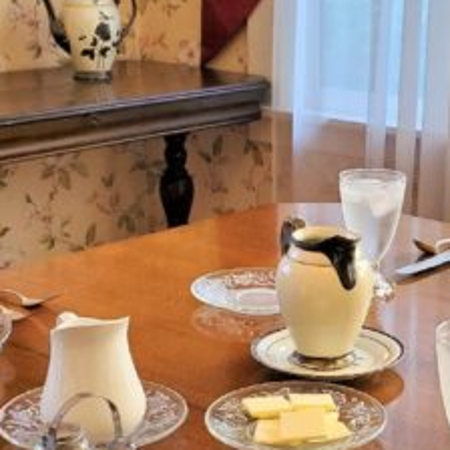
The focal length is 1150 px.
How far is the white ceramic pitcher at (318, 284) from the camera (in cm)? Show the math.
Edge pixels: (324, 225), (324, 359)
True span ≈ 13.8 cm
Span in the image = 359 − 225 = 134 px
Depth = focal length × true span / span in the image = 1150 × 13.8 / 134 = 118.4 cm
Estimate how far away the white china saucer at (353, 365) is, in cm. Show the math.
Edge pixels: (250, 353), (403, 353)
True span ≈ 16.2 cm
Span in the image = 403 − 250 = 153 px
Depth = focal length × true span / span in the image = 1150 × 16.2 / 153 = 121.8 cm
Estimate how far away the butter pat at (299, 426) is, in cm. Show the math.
Edge pixels: (278, 429), (327, 423)
True span ≈ 4.4 cm
Span in the image = √((327 − 278)² + (429 − 423)²) = 49 px
Depth = focal length × true span / span in the image = 1150 × 4.4 / 49 = 103.3 cm
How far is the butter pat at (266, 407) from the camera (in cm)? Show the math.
Edge pixels: (242, 409), (290, 404)
True span ≈ 4.4 cm
Span in the image = √((290 − 242)² + (409 − 404)²) = 48 px
Depth = focal length × true span / span in the image = 1150 × 4.4 / 48 = 105.4 cm
